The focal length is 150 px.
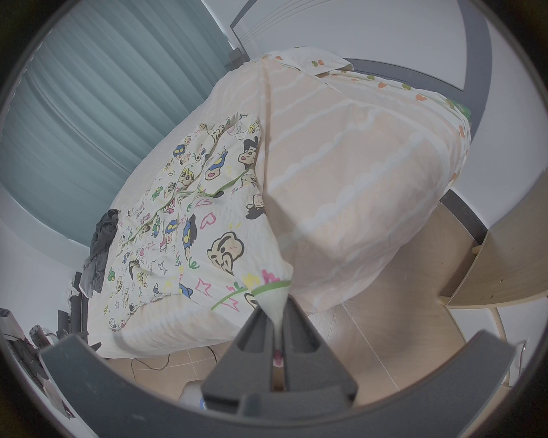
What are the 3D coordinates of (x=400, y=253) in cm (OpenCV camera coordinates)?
(45.6, 12.3, 42.1)

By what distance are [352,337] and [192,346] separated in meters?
0.475

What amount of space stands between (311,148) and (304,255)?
0.490ft

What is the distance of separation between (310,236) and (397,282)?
490 mm

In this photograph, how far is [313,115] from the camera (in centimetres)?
22.4

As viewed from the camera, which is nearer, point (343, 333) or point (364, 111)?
point (364, 111)

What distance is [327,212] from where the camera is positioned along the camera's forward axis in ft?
0.513

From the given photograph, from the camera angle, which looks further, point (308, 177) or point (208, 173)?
point (208, 173)

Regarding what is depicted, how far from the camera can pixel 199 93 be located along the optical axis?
1115mm

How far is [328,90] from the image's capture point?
0.771 feet

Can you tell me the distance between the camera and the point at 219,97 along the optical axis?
44.8 cm

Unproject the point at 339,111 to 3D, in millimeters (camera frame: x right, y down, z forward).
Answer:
(113, -186, 207)

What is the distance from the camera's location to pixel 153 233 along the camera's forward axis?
27.2 centimetres

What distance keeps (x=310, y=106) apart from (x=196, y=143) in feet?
0.943

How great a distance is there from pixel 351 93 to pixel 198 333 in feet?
1.743

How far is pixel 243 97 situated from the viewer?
328mm

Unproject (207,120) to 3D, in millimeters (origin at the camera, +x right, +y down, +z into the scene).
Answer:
(-255, -380, 478)

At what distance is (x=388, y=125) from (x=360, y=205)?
138mm

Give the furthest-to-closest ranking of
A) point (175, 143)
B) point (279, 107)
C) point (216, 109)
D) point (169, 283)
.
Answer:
point (175, 143) > point (216, 109) > point (279, 107) > point (169, 283)

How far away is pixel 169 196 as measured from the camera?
1.006 ft

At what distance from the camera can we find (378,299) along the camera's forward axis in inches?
15.48

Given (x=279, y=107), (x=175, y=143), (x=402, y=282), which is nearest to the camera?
(x=279, y=107)

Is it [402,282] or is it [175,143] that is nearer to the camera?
[402,282]
